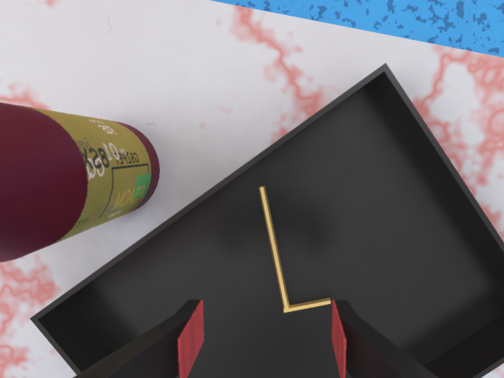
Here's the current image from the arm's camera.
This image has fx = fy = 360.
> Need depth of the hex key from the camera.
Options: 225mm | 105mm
225mm
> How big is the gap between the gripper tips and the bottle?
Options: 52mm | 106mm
106mm
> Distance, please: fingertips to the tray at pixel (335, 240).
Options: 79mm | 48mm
79mm
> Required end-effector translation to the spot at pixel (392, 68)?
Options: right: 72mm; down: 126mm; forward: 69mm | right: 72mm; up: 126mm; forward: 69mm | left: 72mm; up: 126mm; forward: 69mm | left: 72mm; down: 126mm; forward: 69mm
right: 72mm; up: 126mm; forward: 69mm
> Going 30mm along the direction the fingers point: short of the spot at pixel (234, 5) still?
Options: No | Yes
Yes
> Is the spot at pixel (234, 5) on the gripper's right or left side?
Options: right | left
left
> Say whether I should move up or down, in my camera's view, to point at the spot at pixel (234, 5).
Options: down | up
up
